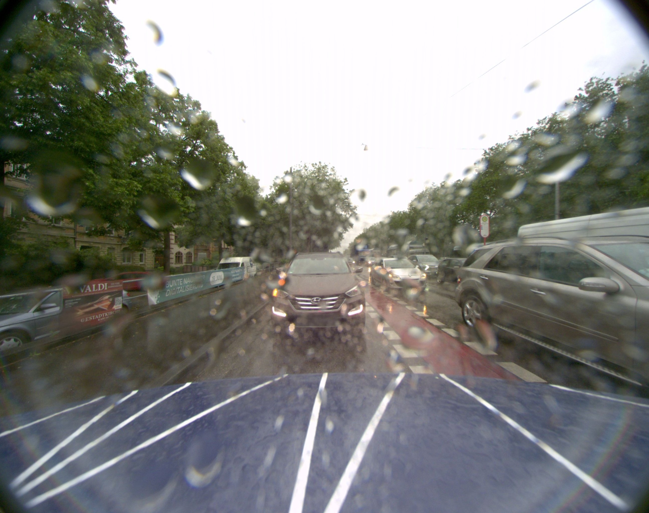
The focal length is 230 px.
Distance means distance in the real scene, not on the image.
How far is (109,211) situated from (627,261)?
1272cm

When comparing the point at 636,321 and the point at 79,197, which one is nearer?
the point at 636,321

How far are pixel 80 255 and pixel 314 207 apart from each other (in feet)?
81.3

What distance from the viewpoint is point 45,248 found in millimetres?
15383

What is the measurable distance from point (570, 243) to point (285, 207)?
3996 centimetres

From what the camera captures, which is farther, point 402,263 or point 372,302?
point 402,263

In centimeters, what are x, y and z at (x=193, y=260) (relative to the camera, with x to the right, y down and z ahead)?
(-2741, 36, 4739)

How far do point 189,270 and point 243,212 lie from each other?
59.2 feet

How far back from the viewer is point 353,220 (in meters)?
48.9

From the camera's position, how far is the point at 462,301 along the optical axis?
4765 mm

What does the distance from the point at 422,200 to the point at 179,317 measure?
72.4 meters

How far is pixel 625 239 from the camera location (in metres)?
4.61

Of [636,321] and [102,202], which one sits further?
[102,202]

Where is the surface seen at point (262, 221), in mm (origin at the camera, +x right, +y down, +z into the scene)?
(-8805, -5235, 31765)

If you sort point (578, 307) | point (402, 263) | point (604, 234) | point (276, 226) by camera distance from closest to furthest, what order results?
1. point (578, 307)
2. point (604, 234)
3. point (402, 263)
4. point (276, 226)

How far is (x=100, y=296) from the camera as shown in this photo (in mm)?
4612

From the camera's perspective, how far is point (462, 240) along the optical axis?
187ft

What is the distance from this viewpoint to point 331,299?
13.2 ft

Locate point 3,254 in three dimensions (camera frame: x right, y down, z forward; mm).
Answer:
(-12281, -161, 8682)

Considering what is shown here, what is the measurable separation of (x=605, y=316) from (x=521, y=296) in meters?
0.96

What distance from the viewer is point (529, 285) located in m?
3.25

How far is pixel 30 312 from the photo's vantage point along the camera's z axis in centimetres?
524

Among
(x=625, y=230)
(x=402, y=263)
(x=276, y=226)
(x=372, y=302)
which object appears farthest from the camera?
(x=276, y=226)
